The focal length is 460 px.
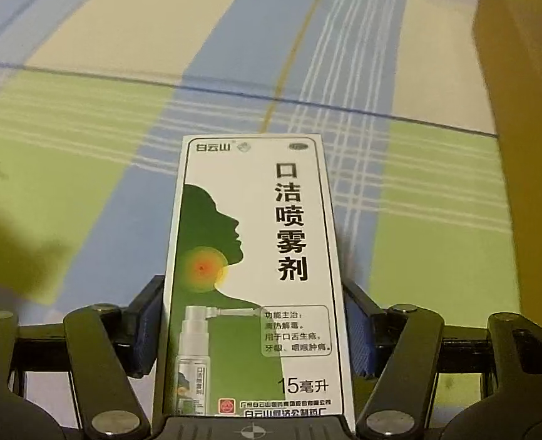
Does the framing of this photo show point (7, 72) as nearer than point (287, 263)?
No

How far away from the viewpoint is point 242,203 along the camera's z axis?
0.147 metres

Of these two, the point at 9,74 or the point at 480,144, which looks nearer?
the point at 480,144

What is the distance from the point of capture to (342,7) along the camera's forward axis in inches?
14.19

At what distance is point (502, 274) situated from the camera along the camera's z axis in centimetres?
21.8

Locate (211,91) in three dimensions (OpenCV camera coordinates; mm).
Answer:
(-40, -85, 303)

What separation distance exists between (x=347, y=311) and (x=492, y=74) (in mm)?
239

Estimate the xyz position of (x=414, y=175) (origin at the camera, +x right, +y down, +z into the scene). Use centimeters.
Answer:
(8.2, -2.4, 25.7)

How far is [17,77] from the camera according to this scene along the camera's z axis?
1.062 feet

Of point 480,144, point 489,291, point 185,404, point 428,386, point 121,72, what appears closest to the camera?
point 428,386

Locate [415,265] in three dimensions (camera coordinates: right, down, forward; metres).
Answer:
(0.071, 0.023, 0.223)

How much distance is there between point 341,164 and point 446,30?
178 mm

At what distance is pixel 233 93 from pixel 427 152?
0.428 ft

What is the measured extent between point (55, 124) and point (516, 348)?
0.300 metres

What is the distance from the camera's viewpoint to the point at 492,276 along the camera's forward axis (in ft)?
0.713

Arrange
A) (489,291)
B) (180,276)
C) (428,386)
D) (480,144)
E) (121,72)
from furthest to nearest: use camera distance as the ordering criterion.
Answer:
1. (121,72)
2. (480,144)
3. (489,291)
4. (180,276)
5. (428,386)

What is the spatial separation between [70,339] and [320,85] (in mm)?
258

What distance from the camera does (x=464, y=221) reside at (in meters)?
0.238

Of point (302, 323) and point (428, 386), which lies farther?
point (302, 323)

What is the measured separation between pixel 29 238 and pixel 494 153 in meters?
0.279

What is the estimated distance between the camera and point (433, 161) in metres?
0.263

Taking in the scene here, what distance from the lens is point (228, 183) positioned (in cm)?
15.2

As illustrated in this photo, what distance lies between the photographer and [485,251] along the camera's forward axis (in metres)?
0.226
